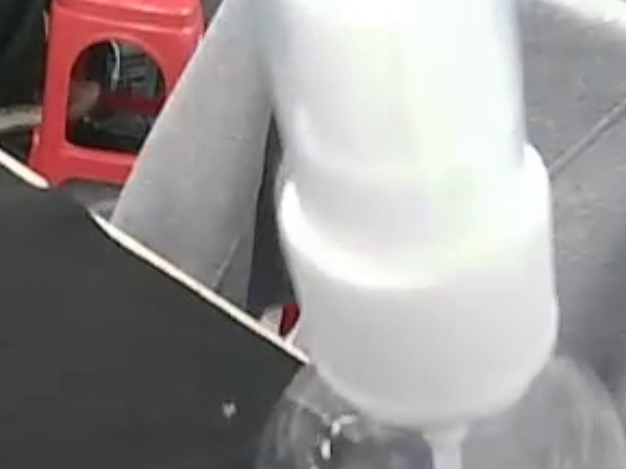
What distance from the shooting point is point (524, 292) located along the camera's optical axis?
3.48 inches

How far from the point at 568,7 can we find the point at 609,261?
0.155 metres

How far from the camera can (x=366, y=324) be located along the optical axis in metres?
0.088

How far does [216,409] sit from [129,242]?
0.143 m

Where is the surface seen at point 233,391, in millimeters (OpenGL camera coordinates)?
(-38, -75, -474)

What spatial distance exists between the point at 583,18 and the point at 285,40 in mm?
538

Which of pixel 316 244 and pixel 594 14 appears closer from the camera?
pixel 316 244

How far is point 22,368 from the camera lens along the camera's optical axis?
470 millimetres

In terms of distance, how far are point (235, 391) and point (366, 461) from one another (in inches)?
14.80

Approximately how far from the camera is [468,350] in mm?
89

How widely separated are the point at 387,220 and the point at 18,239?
50.3 cm

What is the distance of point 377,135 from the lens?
7.7 centimetres

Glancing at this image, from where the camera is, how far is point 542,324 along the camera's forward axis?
0.308ft

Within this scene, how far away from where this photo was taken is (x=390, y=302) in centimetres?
8.5

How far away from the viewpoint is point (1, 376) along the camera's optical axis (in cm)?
46.4

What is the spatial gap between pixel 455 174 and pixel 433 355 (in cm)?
1.9

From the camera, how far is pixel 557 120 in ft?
1.994

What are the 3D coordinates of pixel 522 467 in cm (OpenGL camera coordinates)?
(2.2, -2.5, -10.2)

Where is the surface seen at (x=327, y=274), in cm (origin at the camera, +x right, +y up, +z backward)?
(0.1, -0.4, -8.7)
